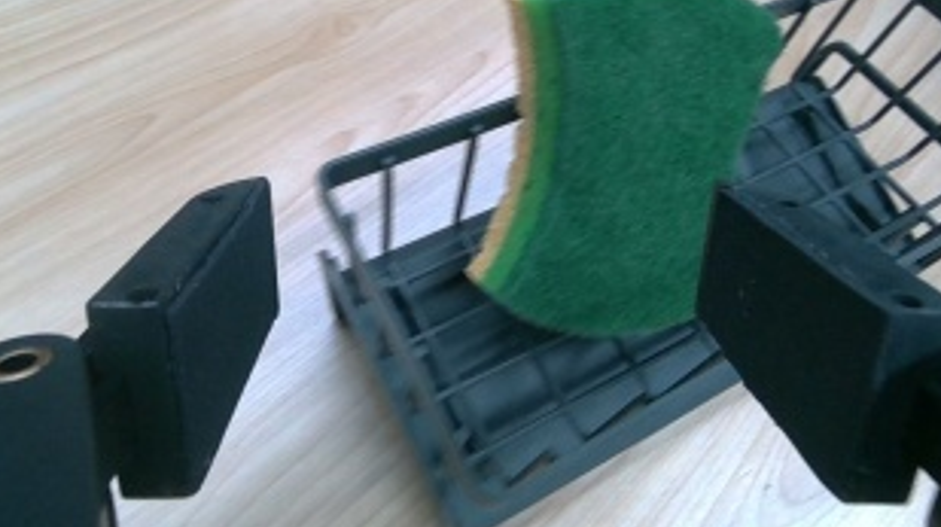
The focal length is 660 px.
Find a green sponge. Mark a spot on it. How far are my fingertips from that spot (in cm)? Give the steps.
Where the fingertips would meet: at (482, 230), depth ≈ 11.4 cm
Green sponge: at (647, 47), depth ≈ 16.6 cm
Forward = object depth - fingertip depth = 16.6 - 11.4 = 5.2 cm
Right of the fingertips ≈ 4.6 cm
Down from the fingertips ≈ -4.3 cm
Straight-line distance = √(forward² + right² + down²) = √(5.2² + 4.6² + (-4.3)²) = 8.2 cm
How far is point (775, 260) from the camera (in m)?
0.083
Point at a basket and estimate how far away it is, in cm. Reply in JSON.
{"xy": [500, 379], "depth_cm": 22.2}
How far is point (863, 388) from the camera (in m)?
0.069
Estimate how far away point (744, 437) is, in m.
0.245
